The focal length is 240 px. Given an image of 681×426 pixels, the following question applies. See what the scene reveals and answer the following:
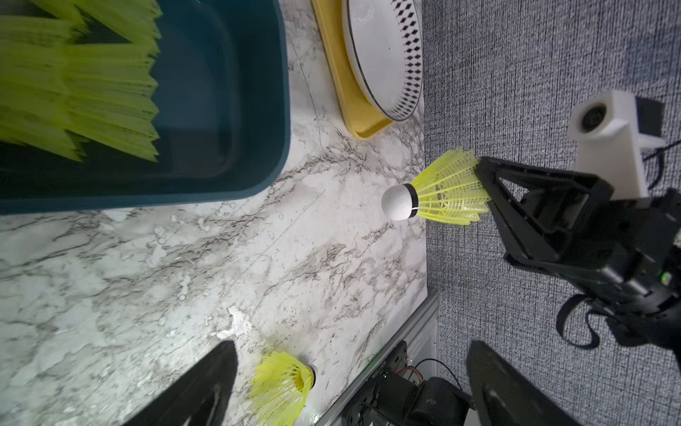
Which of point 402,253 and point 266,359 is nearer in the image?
point 266,359

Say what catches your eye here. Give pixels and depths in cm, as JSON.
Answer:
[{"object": "loose shuttlecock", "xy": [282, 386], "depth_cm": 26.5}]

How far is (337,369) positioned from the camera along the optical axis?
351 mm

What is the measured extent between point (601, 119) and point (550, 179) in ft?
0.221

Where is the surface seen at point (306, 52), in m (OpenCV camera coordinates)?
(-0.046, -0.177, 0.273)

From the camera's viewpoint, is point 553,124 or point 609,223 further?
point 553,124

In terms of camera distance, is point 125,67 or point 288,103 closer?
point 125,67

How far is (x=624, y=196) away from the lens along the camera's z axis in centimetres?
15.4

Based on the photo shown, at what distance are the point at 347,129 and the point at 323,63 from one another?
0.080 m

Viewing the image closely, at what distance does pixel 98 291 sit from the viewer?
0.157 m

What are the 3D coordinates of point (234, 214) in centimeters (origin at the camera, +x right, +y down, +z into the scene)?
(-10.5, -0.2, 22.2)

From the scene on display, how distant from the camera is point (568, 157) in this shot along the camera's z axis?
1.498 ft

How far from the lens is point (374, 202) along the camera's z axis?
39.8cm

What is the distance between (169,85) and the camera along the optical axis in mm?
176

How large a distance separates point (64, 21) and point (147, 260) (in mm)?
132

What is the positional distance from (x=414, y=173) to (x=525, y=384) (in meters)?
0.469

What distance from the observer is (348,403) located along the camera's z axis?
367mm

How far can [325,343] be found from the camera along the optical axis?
12.83 inches
